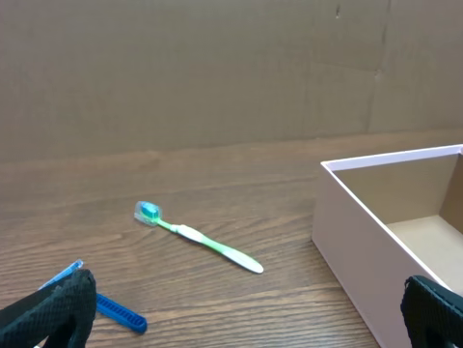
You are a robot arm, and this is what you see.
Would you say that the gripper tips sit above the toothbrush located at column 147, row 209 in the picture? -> no
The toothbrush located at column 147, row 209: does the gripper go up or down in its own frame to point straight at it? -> down
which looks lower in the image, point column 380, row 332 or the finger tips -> point column 380, row 332
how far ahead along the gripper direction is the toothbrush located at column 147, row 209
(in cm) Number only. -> 26.3
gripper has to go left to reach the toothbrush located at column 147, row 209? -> yes
